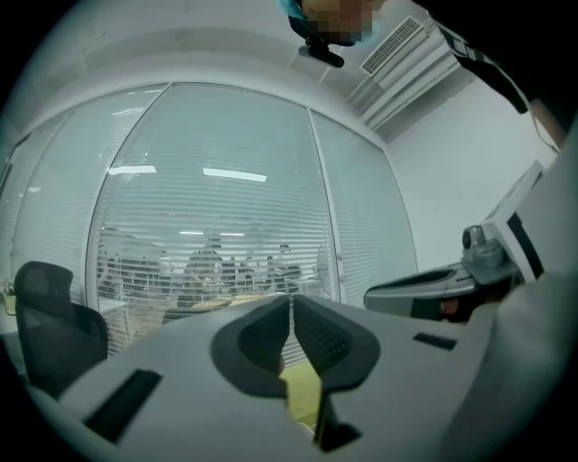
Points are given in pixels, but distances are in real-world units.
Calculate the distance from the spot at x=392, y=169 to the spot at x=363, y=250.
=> About 1.184 metres
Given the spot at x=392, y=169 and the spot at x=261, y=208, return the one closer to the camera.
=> The spot at x=261, y=208
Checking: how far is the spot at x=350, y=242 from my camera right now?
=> About 0.674 metres
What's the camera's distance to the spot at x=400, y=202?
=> About 1.097 metres
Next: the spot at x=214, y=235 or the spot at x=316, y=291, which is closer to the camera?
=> The spot at x=214, y=235
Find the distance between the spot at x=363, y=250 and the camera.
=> About 0.701 metres
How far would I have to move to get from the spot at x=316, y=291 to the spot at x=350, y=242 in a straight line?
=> About 0.312 metres
